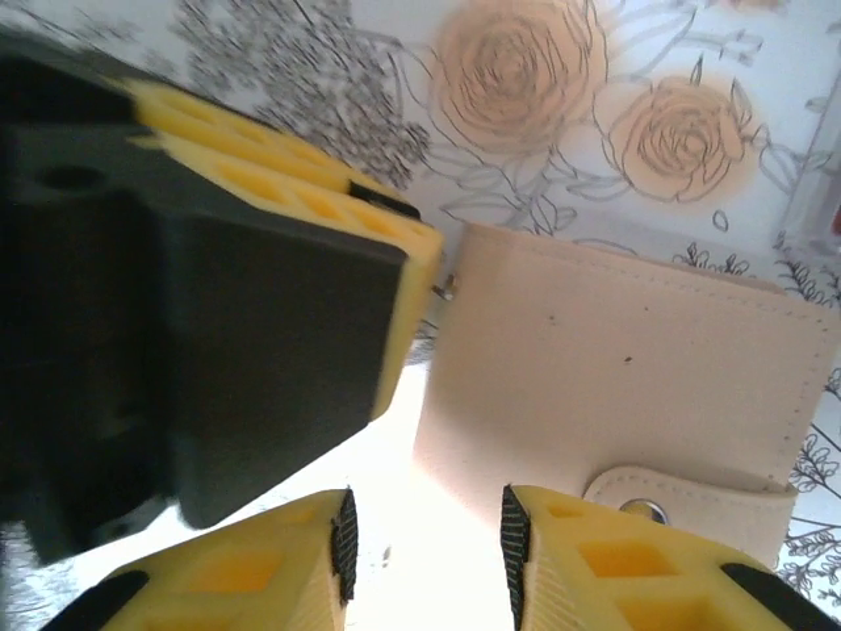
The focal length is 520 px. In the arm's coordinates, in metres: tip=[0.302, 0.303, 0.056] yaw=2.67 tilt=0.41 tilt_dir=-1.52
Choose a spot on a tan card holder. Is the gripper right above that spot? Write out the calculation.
Tan card holder: at (606, 377)
Spot straight below the gripper: (455, 455)
Error right in the picture ≈ 0.033 m
Error up in the picture ≈ 0.020 m
Picture right, in the arm's axes = (cos(yaw), sin(yaw)) = (cos(2.67), sin(2.67)) = (-0.891, 0.454)
Picture up, in the arm's axes = (-sin(yaw), cos(yaw)) = (-0.454, -0.891)
Move = error right * picture right + error up * picture up = 0.033 * (-0.891, 0.454) + 0.020 * (-0.454, -0.891) = (-0.038, -0.003) m
Target = tip + move = (0.302, 0.303) + (-0.038, -0.003) = (0.264, 0.300) m
Length of the move = sqrt((-0.038)^2 + (-0.003)^2) = 0.038 m
Lined up (within 0.02 m)? 0.038 >= 0.02, so no
